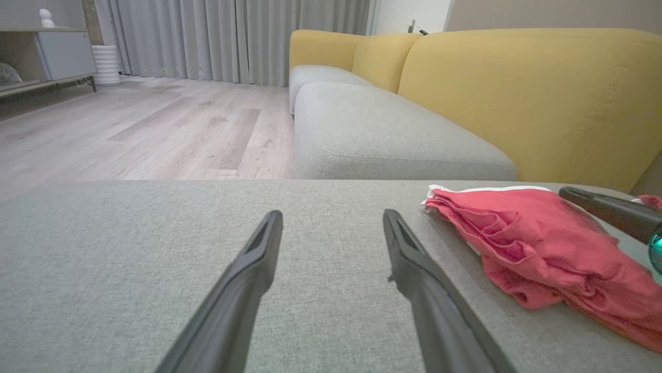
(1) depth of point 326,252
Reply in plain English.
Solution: The camera is 0.22 metres from point 326,252.
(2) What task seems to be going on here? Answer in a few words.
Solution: Handling or folding a red garment
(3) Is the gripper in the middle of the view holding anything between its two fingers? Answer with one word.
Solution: No
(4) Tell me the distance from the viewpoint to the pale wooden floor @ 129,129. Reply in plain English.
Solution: The camera is 1.44 metres from the pale wooden floor @ 129,129.
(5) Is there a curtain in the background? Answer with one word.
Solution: Yes
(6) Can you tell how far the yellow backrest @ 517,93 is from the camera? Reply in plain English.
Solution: The camera is 0.71 metres from the yellow backrest @ 517,93.
